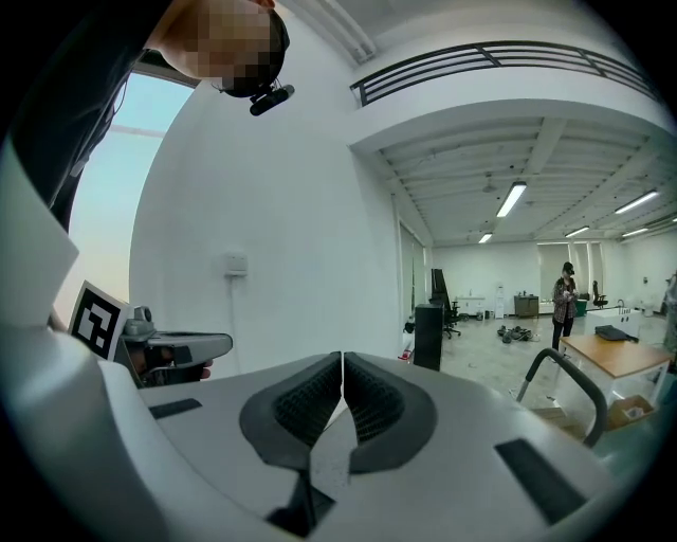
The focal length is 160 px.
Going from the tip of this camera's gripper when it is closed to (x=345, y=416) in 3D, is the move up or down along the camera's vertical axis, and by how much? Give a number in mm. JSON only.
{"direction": "down", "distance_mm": 972}

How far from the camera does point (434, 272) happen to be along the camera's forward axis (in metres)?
4.958

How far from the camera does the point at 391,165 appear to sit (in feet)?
5.774

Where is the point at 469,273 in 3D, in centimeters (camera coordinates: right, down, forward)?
(445.2, -3.3, 470.2)

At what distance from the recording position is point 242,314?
57.0 cm

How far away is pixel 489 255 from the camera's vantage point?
431.8cm

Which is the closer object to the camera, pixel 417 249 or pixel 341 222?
pixel 341 222

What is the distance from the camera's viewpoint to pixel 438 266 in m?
5.302

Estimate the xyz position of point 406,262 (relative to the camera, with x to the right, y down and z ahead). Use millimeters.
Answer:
(1406, -270, 3284)

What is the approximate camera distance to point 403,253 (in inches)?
122.12

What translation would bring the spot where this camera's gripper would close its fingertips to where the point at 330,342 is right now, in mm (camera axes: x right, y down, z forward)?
(-61, 381, 867)

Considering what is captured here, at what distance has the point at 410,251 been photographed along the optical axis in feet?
11.948

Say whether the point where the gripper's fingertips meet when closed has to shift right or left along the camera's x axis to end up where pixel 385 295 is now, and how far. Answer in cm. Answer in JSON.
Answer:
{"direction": "right", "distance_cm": 49.4}

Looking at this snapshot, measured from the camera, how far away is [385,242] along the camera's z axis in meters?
1.782

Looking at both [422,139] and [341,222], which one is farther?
[422,139]

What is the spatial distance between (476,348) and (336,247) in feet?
11.916

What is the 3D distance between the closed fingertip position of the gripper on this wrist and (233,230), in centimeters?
65.3

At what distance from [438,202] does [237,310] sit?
3410 mm

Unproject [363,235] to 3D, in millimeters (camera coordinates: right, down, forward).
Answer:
(193, -341, 1365)

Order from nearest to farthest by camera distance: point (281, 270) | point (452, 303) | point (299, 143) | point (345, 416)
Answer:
1. point (281, 270)
2. point (299, 143)
3. point (345, 416)
4. point (452, 303)

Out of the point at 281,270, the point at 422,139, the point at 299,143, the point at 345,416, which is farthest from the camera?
the point at 422,139

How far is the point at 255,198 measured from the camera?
2.033ft

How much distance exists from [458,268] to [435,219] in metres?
2.629

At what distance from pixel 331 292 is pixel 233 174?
81.5 centimetres

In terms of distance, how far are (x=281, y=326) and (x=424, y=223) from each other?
4.229 meters

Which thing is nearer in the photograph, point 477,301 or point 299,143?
point 299,143

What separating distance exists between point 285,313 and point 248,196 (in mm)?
559
